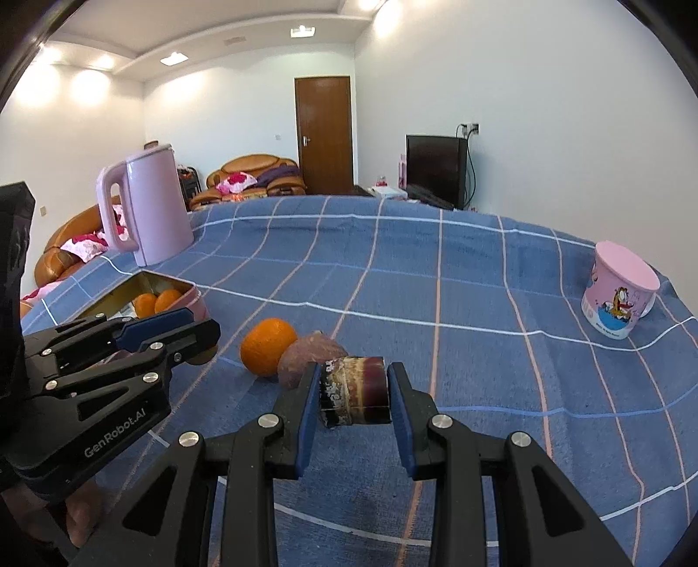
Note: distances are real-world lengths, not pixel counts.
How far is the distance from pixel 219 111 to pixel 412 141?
325.7 centimetres

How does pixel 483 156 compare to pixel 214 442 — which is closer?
pixel 214 442

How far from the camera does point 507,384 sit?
0.562 feet

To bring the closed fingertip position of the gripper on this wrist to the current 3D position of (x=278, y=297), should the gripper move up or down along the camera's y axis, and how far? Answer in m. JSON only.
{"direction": "up", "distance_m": 0.039}

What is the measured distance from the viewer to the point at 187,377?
0.616 ft

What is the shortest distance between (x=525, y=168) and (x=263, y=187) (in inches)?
115.96

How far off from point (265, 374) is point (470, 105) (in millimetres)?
1780

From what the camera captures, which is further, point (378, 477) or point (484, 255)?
point (484, 255)

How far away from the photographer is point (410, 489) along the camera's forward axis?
0.391 ft

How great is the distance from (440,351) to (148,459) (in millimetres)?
242

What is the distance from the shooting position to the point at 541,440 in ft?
0.416

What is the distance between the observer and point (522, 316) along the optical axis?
239 millimetres

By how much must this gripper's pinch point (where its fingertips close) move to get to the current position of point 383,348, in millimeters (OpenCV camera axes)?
(24, 3, 88)

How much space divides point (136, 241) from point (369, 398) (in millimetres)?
499

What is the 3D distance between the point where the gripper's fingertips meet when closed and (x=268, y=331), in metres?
0.081

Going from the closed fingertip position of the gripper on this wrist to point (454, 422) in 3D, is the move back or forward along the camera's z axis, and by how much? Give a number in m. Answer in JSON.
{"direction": "back", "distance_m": 0.057}

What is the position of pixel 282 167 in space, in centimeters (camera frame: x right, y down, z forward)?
(-92.7, -177.3, 319.5)

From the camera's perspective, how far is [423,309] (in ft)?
0.849

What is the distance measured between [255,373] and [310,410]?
11.3 cm

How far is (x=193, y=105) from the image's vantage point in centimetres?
277.6

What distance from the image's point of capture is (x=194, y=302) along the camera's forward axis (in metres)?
0.218

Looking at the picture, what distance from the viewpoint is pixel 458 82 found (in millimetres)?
1201

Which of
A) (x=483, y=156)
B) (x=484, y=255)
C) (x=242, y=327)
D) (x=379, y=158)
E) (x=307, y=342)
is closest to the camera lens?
(x=307, y=342)

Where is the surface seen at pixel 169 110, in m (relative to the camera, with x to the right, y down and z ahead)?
(-2.885, -3.003, 2.677)

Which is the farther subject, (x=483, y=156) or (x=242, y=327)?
(x=483, y=156)

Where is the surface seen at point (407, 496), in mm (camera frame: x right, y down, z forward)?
(30, 107, 115)

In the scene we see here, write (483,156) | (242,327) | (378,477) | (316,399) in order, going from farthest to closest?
(483,156), (242,327), (378,477), (316,399)
